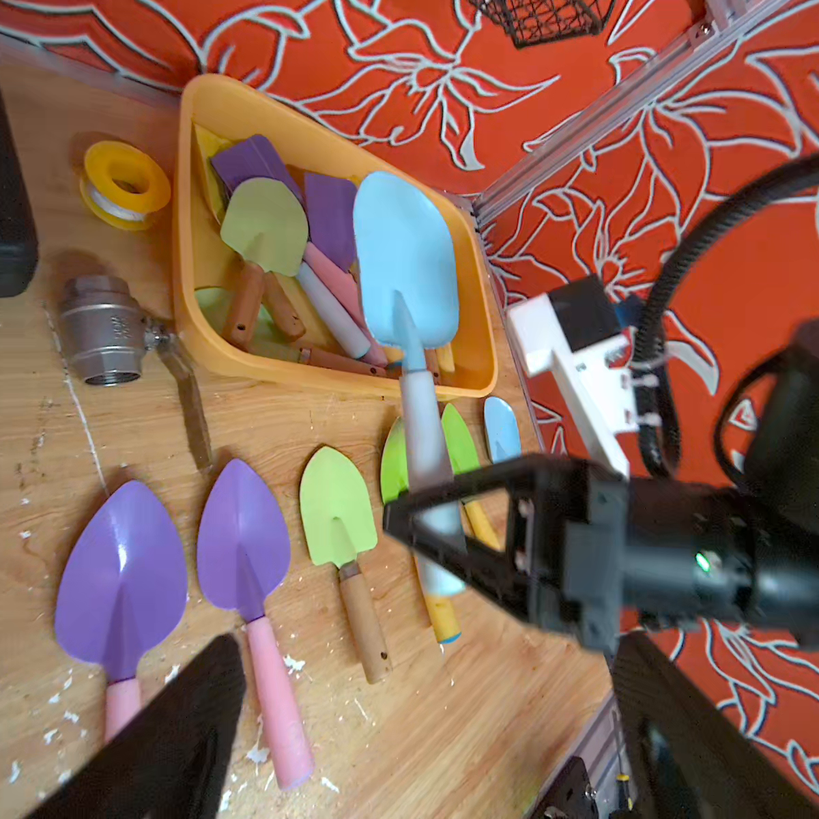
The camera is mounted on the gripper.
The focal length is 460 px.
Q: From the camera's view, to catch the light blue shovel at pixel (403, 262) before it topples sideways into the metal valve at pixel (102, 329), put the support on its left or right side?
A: left
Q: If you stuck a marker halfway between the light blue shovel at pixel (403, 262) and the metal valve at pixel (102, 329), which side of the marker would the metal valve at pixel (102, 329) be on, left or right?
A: left
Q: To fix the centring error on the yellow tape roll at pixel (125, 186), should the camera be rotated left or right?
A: left
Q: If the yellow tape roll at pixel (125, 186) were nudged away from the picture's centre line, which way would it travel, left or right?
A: left
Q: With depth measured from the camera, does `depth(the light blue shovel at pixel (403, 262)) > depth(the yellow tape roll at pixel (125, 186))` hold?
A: no
